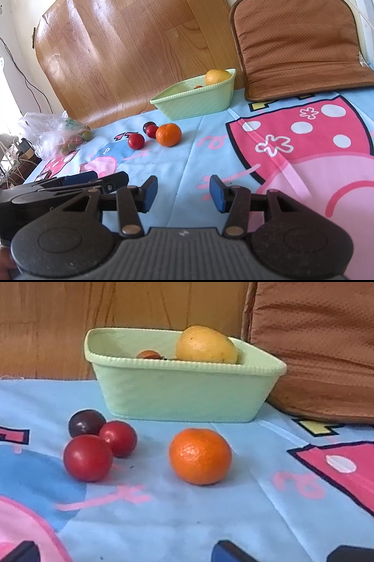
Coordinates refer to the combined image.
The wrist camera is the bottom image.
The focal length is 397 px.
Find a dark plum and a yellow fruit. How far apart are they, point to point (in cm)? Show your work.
Dark plum: pixel (86, 422), depth ~ 27.3 cm
Yellow fruit: pixel (205, 345), depth ~ 38.3 cm
Difference across the image ~ 13.8 cm
Depth difference = 38.3 - 27.3 = 11.0 cm
Distance = sqrt(difference across the image**2 + depth difference**2) = sqrt(13.8**2 + 11.0**2) = 17.6 cm
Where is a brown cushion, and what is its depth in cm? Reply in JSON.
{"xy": [350, 326], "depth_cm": 45.4}
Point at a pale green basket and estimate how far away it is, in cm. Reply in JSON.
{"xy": [178, 397], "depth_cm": 30.9}
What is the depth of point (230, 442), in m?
0.294
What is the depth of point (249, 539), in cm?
19.9
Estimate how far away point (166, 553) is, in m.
0.188
